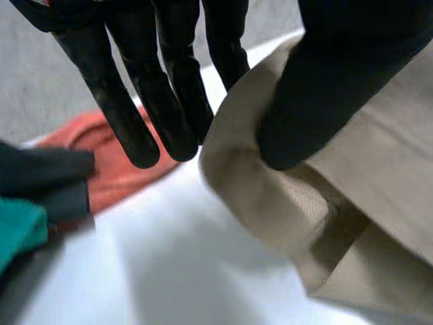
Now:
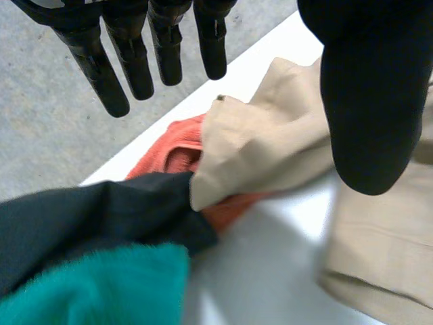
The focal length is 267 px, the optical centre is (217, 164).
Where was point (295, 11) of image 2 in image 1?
[254, 51]
